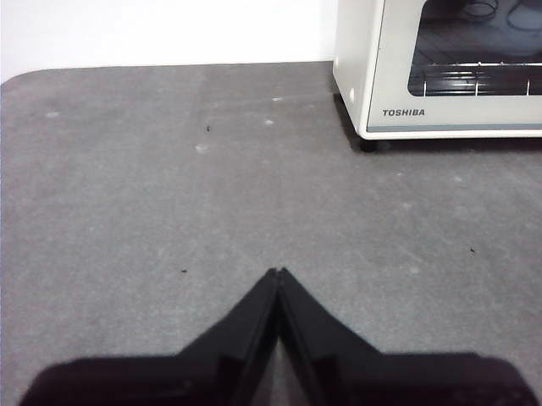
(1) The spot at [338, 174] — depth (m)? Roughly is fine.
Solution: 0.38
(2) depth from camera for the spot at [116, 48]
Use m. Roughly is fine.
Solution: 0.65
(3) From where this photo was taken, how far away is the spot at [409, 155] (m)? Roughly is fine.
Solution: 0.41
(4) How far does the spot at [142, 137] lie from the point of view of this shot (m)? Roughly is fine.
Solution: 0.45
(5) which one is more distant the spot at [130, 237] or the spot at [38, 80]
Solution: spot at [38, 80]
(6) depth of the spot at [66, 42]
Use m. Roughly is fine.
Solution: 0.64
